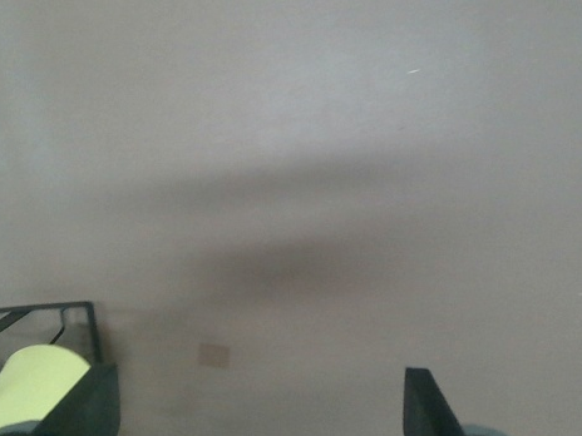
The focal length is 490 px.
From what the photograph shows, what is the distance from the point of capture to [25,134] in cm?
44.3

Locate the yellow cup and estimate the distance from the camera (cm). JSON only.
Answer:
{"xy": [25, 401], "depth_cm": 30.9}

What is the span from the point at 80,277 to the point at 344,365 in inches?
10.46

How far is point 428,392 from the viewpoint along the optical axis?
13.0 cm

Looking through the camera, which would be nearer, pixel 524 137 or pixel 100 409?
pixel 100 409

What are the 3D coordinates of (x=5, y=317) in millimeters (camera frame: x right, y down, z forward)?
(-267, 93, 458)

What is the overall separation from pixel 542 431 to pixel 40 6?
61.6 cm

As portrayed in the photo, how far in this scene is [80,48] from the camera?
42.7cm

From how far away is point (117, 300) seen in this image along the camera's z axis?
0.469 m

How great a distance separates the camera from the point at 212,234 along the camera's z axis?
0.454m

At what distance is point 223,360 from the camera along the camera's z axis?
18.72 inches

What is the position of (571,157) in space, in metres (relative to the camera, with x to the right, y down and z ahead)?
(0.252, -0.055, 0.428)

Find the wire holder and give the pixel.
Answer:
(33, 318)

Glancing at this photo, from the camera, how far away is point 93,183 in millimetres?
449

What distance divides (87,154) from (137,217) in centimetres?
7.3

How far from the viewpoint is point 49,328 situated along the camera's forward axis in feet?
1.563

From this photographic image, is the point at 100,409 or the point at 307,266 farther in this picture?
the point at 307,266

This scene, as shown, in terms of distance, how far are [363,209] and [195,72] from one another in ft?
0.640

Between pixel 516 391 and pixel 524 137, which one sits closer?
pixel 524 137
